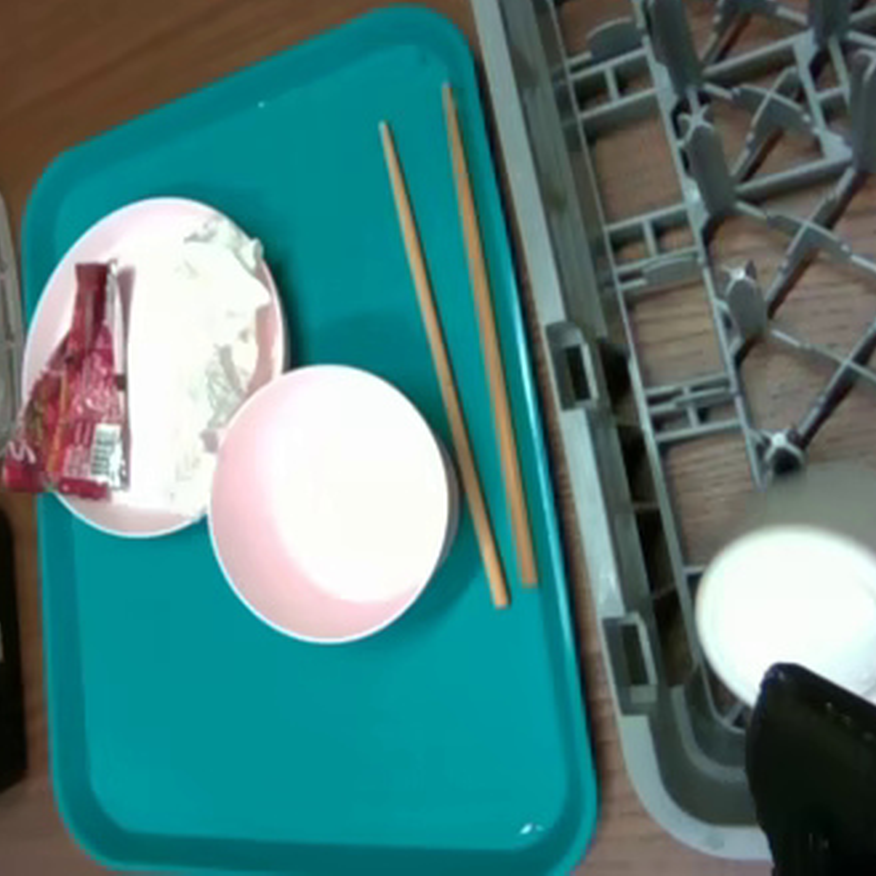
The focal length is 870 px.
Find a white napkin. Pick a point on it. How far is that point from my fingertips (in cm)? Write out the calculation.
Where the fingertips would meet: pixel (331, 710), depth ~ 9.5 cm
White napkin: pixel (201, 294), depth ~ 46.2 cm
Forward = object depth - fingertip depth = 46.2 - 9.5 = 36.7 cm
Right of the fingertips ~ -7.0 cm
Down from the fingertips ~ -8.8 cm
Distance = sqrt(forward**2 + right**2 + down**2) = sqrt(36.7**2 + (-7.0)**2 + (-8.8)**2) = 38.4 cm
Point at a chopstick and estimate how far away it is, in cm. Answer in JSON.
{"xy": [390, 155], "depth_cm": 42.7}
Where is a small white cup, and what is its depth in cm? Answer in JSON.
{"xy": [840, 584], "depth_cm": 22.5}
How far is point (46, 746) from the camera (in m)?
0.506
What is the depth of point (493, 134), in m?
0.404
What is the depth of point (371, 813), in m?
0.400
